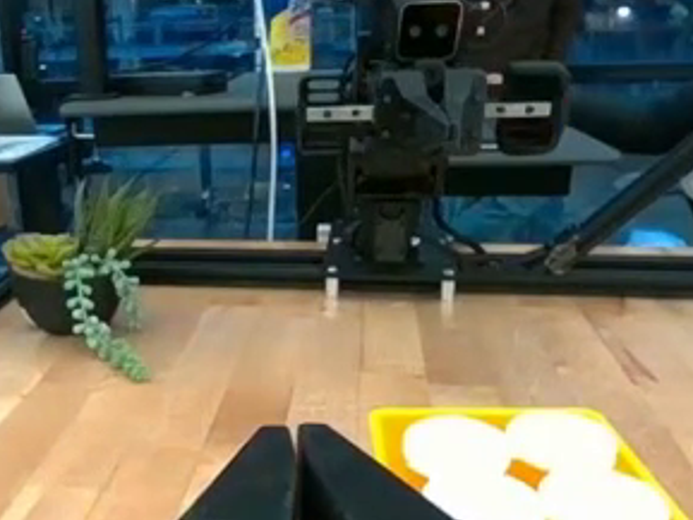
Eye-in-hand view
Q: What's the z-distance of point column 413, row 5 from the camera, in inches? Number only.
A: 22.5
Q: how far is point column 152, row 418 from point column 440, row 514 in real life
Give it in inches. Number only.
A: 18.0
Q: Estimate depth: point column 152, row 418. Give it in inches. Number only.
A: 19.9
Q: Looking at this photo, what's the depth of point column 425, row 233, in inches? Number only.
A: 31.9
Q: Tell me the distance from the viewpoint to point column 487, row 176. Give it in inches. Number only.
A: 45.1
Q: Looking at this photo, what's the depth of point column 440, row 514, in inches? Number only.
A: 3.1
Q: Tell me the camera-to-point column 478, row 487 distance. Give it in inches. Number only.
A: 12.8
